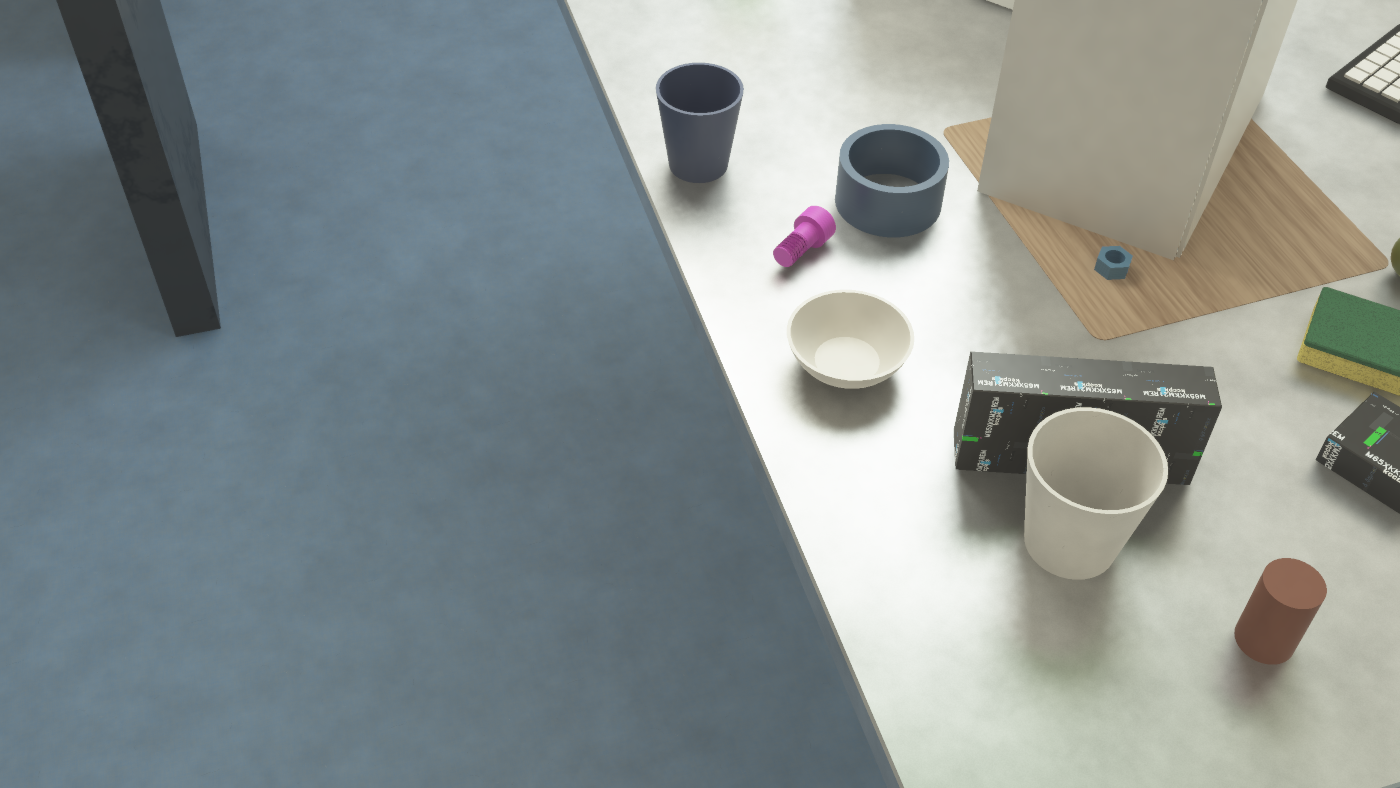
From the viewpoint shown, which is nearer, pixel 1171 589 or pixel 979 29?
pixel 1171 589

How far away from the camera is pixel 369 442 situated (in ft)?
6.697

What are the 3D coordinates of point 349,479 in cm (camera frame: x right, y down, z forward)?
(-47.5, 11.6, 199.7)

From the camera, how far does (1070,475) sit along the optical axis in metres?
1.019

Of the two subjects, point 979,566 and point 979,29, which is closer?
point 979,566

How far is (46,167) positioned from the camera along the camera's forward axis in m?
2.431

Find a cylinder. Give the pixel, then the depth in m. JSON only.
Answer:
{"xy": [1280, 610], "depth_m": 0.917}

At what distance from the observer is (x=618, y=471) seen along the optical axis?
2012 mm

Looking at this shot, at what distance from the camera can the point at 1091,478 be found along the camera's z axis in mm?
1017

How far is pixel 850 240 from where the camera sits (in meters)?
1.229

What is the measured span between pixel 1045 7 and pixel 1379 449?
0.407 metres

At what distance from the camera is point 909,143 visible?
125.9 centimetres

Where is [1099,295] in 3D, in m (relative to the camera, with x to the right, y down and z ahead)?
(0.322, -0.079, 1.187)

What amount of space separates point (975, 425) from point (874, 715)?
221 millimetres

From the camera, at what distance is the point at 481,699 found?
5.812 ft

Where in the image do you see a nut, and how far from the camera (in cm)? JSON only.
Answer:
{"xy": [1113, 262], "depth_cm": 121.3}

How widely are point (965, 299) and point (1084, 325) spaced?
0.095 m

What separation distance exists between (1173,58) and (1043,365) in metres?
0.270

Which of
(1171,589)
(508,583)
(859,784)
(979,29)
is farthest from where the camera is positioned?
(508,583)
